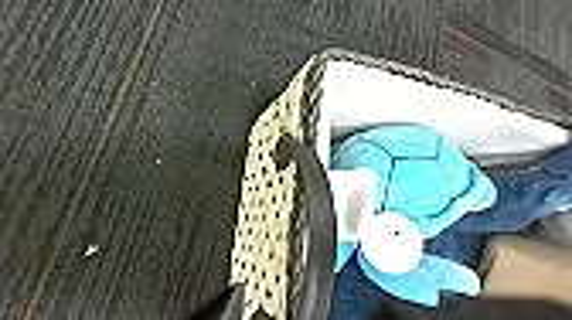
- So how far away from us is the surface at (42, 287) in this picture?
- 278 millimeters, roughly.
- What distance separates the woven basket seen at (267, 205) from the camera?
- It's 261 millimeters away.
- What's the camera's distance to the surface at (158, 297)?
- I'd say 310 millimeters.
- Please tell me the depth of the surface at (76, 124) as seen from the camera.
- 311 millimeters.
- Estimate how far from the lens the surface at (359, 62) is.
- Close to 232 millimeters.
